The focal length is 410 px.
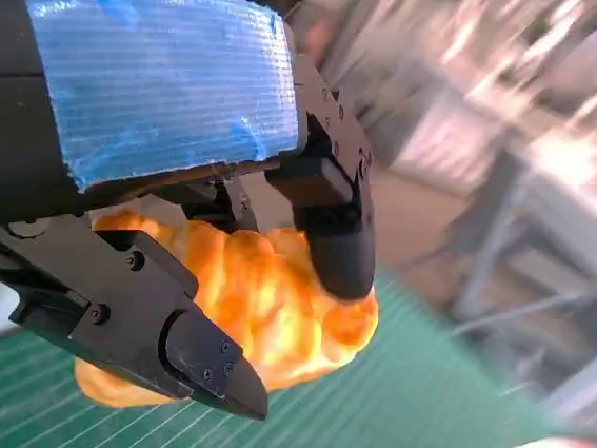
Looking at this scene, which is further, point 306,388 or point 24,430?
point 306,388

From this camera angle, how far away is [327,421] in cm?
26.8

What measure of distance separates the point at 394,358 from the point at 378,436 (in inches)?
3.15

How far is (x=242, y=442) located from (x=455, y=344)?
0.25 metres

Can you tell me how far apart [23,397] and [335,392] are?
0.607 ft

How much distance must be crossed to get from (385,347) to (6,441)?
10.41 inches

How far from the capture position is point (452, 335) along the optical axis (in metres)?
0.41

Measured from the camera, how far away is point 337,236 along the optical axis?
131mm

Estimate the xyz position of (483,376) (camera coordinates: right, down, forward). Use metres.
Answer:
(0.172, 0.142, 0.379)

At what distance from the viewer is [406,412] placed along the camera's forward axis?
30.3cm

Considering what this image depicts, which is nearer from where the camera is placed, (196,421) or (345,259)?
(345,259)

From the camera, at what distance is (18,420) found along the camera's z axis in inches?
7.56

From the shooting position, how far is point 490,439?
0.32m

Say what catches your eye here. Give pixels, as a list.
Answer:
- bread (251, 304)

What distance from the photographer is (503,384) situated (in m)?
0.38

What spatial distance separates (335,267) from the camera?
0.448ft

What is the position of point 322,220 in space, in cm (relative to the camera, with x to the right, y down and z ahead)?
(0.8, -0.1, 13.2)

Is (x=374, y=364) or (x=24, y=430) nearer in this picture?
(x=24, y=430)
